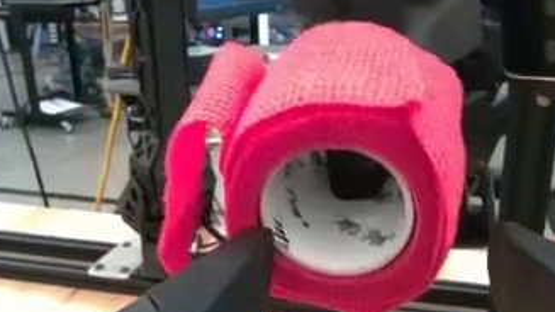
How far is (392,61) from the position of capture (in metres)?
0.102

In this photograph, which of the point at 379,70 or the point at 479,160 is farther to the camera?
the point at 479,160

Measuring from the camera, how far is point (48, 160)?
3.706 m

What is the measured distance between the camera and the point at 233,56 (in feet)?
0.394

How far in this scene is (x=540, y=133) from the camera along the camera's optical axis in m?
0.436

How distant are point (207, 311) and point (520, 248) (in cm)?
5.3

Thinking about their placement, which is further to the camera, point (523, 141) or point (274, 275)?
point (523, 141)

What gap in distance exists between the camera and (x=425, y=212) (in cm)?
9.2

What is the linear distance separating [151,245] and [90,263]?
0.113 meters

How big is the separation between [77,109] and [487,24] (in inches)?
180.81

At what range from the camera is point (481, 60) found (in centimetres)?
18.7

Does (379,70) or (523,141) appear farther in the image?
(523,141)

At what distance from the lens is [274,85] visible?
100 mm

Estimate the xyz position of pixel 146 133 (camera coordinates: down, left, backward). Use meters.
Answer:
(-0.022, 0.124, -0.546)

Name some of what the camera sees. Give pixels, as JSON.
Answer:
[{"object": "roll", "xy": [353, 155]}]

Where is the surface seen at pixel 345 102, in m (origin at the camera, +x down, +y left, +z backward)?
(-0.009, -0.011, -0.088)

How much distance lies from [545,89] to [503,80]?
0.64 inches

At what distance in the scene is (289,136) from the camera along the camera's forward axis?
91 mm
